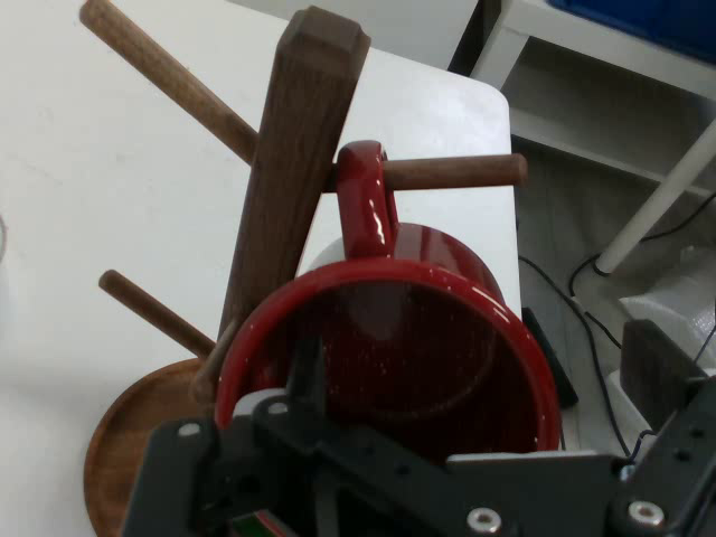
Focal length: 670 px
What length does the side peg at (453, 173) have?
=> 42mm
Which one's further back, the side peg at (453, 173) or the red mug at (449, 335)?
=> the red mug
